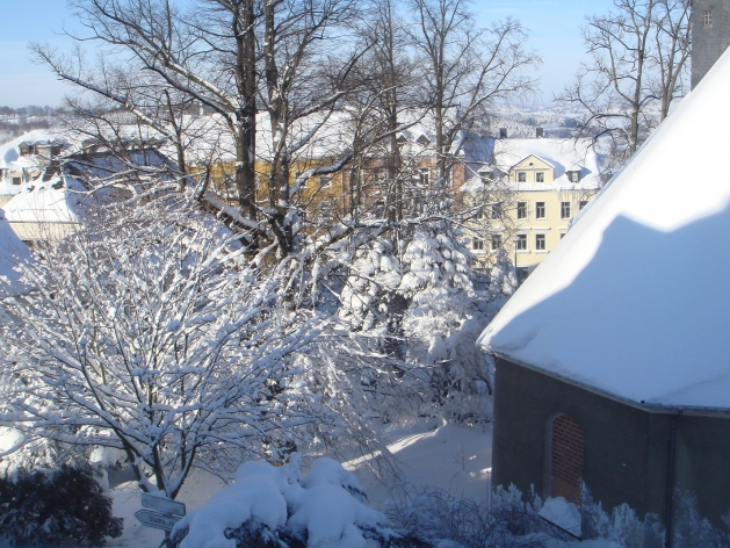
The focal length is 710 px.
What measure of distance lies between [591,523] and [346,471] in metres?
3.59

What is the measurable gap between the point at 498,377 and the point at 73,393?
5.81 m

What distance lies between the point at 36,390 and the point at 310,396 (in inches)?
144

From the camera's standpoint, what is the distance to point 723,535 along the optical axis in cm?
779

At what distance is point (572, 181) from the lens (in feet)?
137

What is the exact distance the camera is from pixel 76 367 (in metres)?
8.03

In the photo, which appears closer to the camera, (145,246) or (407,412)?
(145,246)

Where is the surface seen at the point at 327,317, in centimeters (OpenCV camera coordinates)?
(-62, 72, 1187)

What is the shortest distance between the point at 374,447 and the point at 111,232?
19.9 ft

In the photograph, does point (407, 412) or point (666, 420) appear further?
point (407, 412)

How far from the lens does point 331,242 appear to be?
47.7 feet

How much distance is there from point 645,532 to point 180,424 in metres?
5.55

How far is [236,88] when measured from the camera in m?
14.7

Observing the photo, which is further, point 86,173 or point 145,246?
point 86,173

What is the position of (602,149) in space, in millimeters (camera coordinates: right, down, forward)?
(14418, -7560, 42741)

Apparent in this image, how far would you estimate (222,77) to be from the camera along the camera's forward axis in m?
14.7

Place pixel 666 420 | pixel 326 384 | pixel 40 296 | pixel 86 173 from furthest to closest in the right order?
pixel 86 173, pixel 326 384, pixel 40 296, pixel 666 420

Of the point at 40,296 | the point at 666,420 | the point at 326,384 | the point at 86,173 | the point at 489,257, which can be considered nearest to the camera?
the point at 666,420

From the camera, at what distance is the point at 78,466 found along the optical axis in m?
10.1

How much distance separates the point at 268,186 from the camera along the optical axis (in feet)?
50.1

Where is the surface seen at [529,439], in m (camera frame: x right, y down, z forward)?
(2.31, 2.32, 9.93)

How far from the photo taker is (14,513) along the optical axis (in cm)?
978

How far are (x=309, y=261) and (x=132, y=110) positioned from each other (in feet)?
14.7
